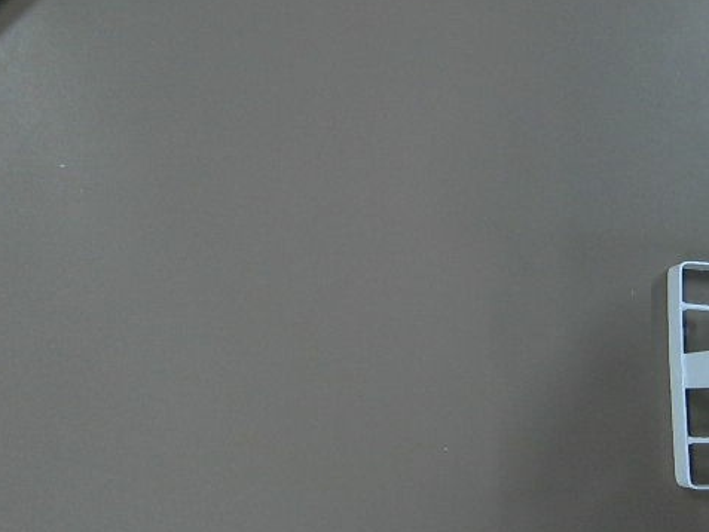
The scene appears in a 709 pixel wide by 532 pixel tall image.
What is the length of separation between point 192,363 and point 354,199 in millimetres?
132

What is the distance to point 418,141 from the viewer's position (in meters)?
0.422

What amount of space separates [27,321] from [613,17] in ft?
1.312

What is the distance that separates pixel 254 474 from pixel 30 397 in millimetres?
128

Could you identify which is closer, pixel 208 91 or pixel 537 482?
pixel 537 482

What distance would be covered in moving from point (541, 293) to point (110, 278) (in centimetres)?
24.8

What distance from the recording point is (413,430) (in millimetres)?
385

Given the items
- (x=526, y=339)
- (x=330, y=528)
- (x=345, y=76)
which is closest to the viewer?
(x=330, y=528)

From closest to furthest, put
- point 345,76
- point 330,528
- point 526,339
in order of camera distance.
point 330,528 → point 526,339 → point 345,76

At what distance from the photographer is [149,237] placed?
0.397m

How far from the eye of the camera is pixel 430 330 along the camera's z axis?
0.398 m

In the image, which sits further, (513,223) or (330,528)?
(513,223)

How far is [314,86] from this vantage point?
0.424 metres

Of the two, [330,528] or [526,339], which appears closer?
[330,528]

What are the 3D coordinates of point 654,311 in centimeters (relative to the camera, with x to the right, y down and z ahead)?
(18.0, 2.7, 41.0)

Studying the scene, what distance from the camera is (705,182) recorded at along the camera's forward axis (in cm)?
43.0

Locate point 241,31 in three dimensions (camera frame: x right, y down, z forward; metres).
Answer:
(-0.068, -0.141, 0.428)

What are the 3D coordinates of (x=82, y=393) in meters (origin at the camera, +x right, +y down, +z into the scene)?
(-0.148, 0.069, 0.376)

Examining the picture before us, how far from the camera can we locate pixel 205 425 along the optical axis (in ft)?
1.238

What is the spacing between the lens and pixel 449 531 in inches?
14.76

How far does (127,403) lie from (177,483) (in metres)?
0.052

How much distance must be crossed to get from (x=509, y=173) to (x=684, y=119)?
4.75 inches

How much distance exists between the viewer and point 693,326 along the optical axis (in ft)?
1.348
